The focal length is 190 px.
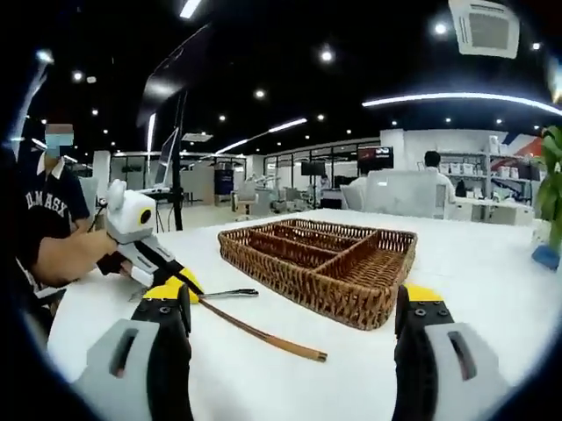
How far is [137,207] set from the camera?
184 mm

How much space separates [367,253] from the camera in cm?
33.3

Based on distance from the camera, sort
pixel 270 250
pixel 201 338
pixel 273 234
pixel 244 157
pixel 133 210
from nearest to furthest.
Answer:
pixel 201 338, pixel 133 210, pixel 270 250, pixel 273 234, pixel 244 157

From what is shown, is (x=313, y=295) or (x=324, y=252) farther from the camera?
(x=324, y=252)

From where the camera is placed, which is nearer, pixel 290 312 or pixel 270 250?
pixel 290 312

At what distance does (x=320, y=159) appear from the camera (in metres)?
5.374

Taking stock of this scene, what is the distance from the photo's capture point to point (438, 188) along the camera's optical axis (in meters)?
0.737

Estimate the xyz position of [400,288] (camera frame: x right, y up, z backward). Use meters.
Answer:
(0.074, -0.056, -0.097)

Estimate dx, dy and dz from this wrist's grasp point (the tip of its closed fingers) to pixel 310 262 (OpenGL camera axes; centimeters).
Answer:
(2.4, -4.4, -17.5)

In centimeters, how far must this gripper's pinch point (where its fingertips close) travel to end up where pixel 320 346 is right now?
8.9

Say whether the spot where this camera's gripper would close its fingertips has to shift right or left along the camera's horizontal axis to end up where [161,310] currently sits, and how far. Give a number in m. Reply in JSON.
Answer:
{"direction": "left", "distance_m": 0.074}

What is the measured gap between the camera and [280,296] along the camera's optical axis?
235 millimetres

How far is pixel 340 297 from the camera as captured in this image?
17.1 cm

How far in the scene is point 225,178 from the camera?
5.140 metres

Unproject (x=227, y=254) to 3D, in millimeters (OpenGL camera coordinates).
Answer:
(-123, -101, -344)

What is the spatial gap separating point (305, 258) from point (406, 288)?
226mm

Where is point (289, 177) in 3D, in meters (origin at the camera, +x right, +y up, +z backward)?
(-0.013, 0.779, -5.400)

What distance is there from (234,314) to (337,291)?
127 mm

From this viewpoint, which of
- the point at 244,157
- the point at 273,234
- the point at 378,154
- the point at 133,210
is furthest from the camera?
the point at 244,157

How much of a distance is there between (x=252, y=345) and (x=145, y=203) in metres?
0.220

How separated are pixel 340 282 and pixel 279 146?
547.9cm

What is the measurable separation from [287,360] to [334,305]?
0.079 m

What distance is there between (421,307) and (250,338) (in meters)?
0.161

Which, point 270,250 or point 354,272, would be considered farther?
point 270,250

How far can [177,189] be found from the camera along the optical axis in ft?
2.421

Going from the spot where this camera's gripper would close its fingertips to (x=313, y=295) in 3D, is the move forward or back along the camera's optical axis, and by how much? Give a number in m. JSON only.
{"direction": "forward", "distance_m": 0.069}

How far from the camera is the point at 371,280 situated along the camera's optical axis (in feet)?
0.812
